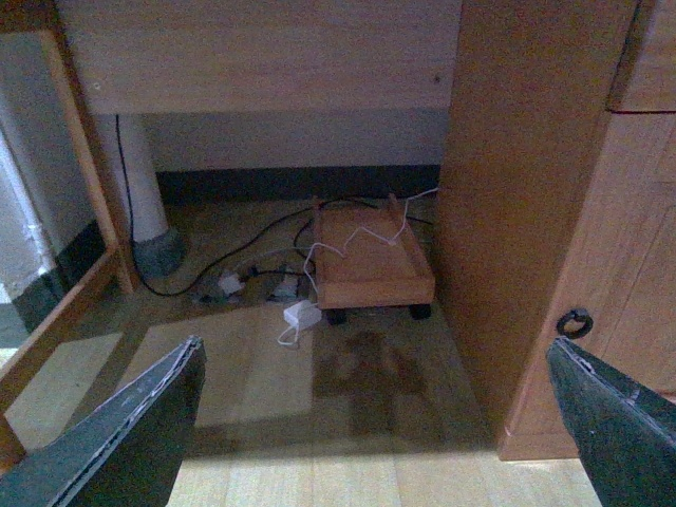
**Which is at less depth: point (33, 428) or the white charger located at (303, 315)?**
point (33, 428)

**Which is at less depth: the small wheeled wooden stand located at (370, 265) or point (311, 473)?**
point (311, 473)

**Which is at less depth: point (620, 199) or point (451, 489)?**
point (620, 199)

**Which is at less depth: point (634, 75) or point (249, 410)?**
point (634, 75)

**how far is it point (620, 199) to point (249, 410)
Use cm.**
approx. 64.0 centimeters

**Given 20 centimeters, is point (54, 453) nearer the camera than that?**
yes

